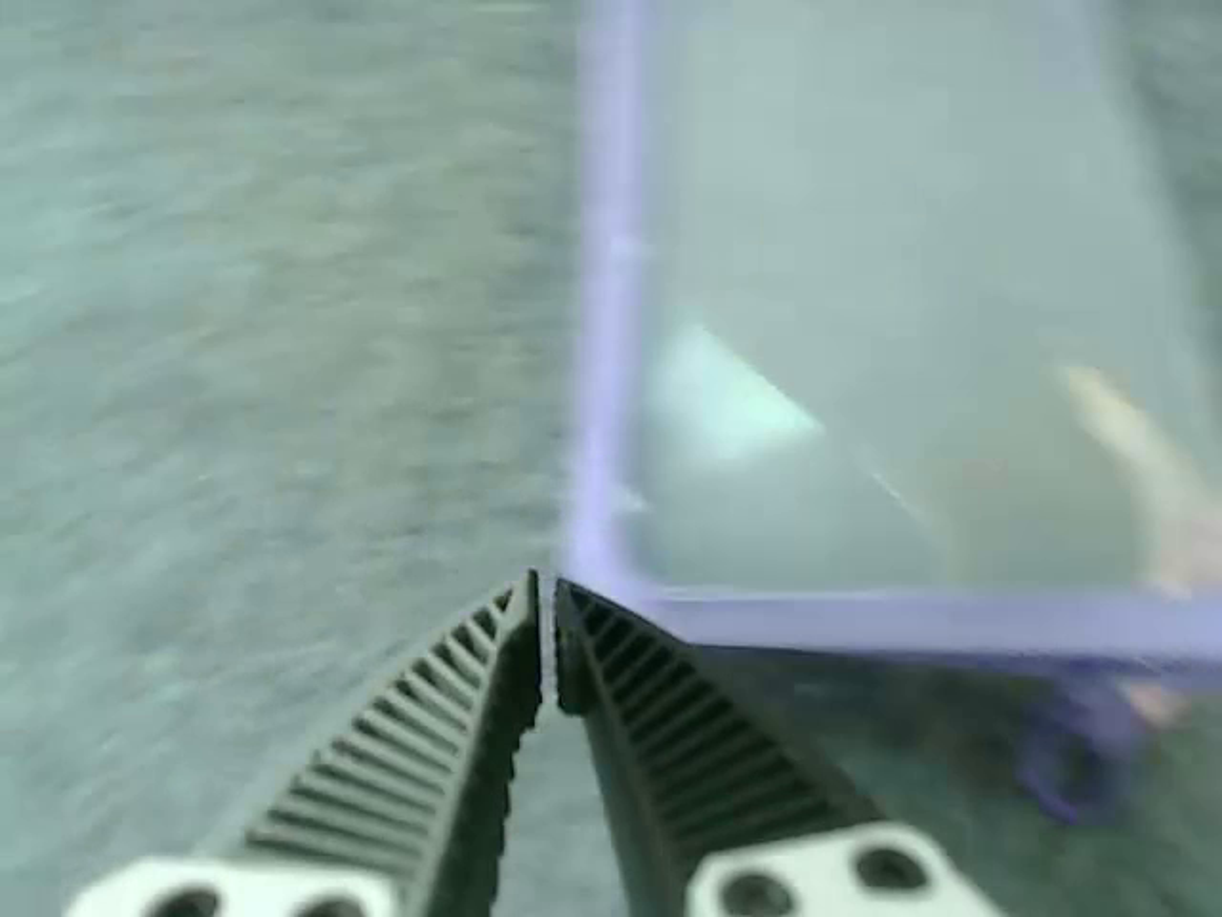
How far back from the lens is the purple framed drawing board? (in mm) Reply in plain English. Approximately 207 millimeters.
